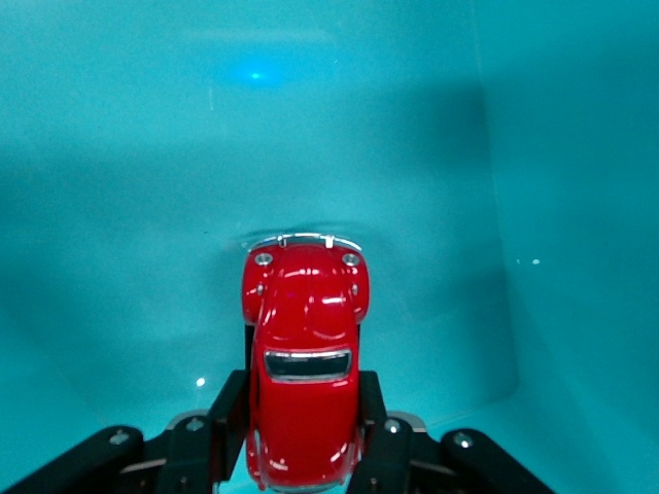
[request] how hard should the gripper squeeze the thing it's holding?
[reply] gently but firmly, avoid scratching it
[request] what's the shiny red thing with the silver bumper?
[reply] a toy car
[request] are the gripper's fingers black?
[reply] yes, the gripper's fingers are black.
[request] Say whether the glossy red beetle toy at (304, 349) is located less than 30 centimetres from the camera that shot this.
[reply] yes
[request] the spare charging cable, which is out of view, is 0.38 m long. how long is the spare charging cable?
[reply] the spare charging cable is 0.38 m long.
